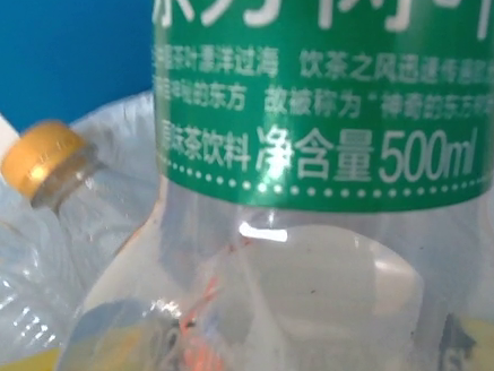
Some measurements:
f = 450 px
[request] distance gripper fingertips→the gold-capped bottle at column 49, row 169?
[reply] Approx. 11.7 cm
